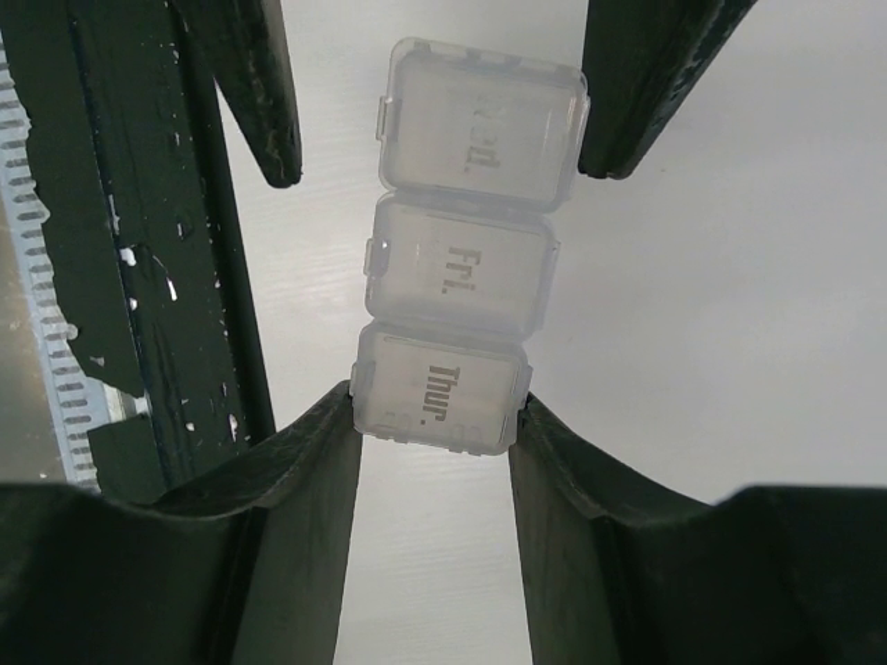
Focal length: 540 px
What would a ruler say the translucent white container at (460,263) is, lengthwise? 1.6 inches
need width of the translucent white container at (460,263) 1.1 inches
